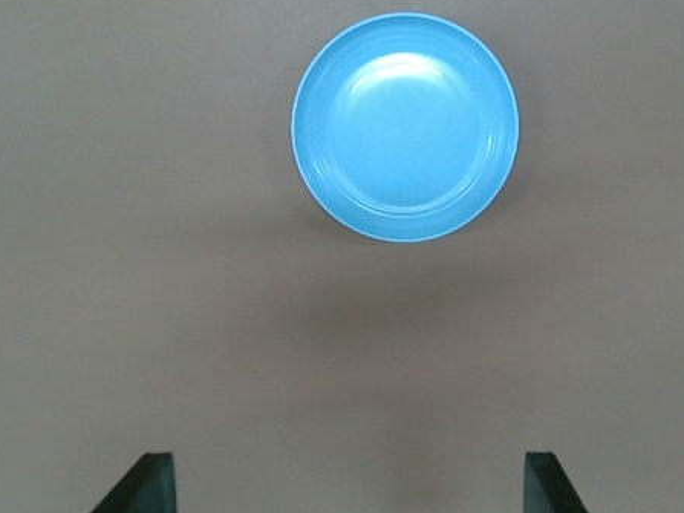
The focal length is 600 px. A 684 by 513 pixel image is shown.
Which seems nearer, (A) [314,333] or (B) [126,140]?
(B) [126,140]

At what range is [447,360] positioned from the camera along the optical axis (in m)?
0.597

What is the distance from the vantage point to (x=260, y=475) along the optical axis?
65.2 centimetres

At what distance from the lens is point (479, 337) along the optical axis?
23.11 inches

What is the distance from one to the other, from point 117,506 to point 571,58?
504 millimetres

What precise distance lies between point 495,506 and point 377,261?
311 mm

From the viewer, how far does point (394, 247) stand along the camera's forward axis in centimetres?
56.5

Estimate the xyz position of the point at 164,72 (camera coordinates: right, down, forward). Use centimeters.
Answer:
(-15.6, -16.2, 53.1)

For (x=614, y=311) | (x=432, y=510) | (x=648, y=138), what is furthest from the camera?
(x=432, y=510)

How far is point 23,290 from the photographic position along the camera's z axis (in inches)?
23.74

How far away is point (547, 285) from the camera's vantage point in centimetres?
56.6

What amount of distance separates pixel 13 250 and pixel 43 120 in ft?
0.433

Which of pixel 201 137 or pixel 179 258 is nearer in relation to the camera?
pixel 201 137

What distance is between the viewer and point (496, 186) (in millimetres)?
520

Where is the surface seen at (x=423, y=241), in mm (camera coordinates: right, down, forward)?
(78, -15, 562)

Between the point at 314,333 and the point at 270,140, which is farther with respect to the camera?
the point at 314,333

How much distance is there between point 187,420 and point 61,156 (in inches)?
11.38

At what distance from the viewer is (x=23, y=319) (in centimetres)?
61.3

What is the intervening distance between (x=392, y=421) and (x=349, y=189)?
0.251 m

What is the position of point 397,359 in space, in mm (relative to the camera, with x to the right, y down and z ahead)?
(56, 103, 600)

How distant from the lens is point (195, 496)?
665mm

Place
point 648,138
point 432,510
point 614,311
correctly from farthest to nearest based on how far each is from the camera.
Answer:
point 432,510 → point 614,311 → point 648,138

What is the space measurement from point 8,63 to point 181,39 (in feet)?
0.512
